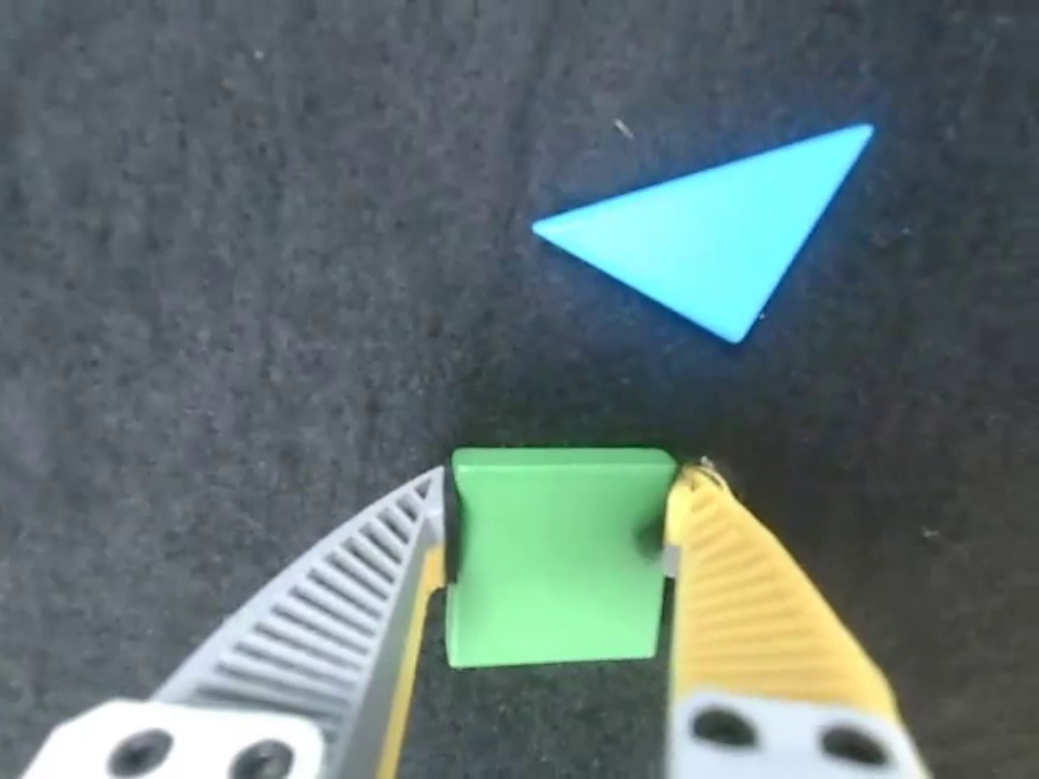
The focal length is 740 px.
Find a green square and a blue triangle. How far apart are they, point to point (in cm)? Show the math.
Green square: at (560, 580), depth ≈ 11.8 cm
Blue triangle: at (705, 242), depth ≈ 10.5 cm
Offset across the image ≈ 5.5 cm
Depth offset = 11.8 - 10.5 = 1.3 cm
Total distance = √(offset across the image² + depth offset²) = √(5.5² + 1.3²) = 5.7 cm
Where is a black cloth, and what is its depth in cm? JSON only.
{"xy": [280, 288], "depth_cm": 11.1}
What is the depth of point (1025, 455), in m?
0.117
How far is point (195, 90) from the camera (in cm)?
10.3
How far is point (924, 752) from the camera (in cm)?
13.3
